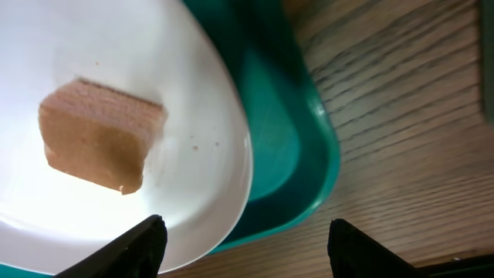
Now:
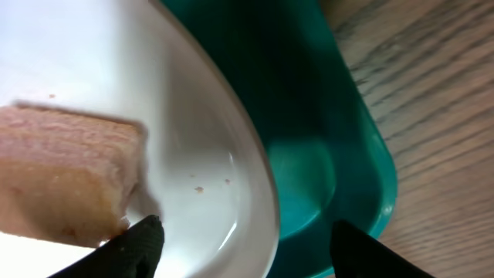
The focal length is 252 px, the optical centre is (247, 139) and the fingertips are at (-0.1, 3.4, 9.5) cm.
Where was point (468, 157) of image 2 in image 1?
[404, 144]
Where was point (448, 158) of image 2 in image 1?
[390, 144]
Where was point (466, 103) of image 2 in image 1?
[401, 102]
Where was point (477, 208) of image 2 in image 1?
[411, 187]
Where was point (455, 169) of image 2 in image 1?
[395, 153]
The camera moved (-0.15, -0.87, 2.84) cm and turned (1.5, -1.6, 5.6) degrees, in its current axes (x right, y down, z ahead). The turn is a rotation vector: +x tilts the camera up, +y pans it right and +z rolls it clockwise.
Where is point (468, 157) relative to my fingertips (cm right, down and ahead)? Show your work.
In image 1: (404, 144)
Lens distortion: small
Corrected for the turn = (404, 144) rotated by (-1.5, 1.6, -5.6) degrees = (414, 135)
Disparity in x = 414 - 468 = -54 px
Pixels from centre = 414 - 247 = 167 px
Depth = (focal length * move right - pixels from centre * move ahead) / disparity = (252 * (-0.15) - 167 * 2.84) / (-54) = (-37.8 - 474.28) / (-54) = -512.08 / (-54) = 9.5 cm
Right of the camera = (x - centre x) * depth / focal length = (468 - 247) * 9.5 / 252 = 8.3 cm
Down from the camera = (y - centre y) * depth / focal length = (157 - 139) * 9.5 / 252 = 0.7 cm
Offset = (right, down, depth) - fingertips = (8.3, 0.7, 9.5) - (-0.1, 3.4, 9.5) = (8.4, -2.7, 0.0) cm
Between the fingers? no
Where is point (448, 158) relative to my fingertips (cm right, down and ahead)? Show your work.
In image 1: (390, 144)
Lens distortion: small
Corrected for the turn = (390, 144) rotated by (-1.5, 1.6, -5.6) degrees = (400, 136)
Disparity in x = 400 - 448 = -48 px
Pixels from centre = 400 - 247 = 153 px
Depth = (focal length * move right - pixels from centre * move ahead) / disparity = (252 * (-0.15) - 153 * 2.84) / (-48) = (-37.8 - 434.52) / (-48) = -472.32 / (-48) = 9.8 cm
Right of the camera: about 8.0 cm
Down from the camera: about 0.8 cm
Offset = (right, down, depth) - fingertips = (8.0, 0.8, 9.8) - (-0.1, 3.4, 9.5) = (8.1, -2.6, 0.3) cm
Between the fingers? no
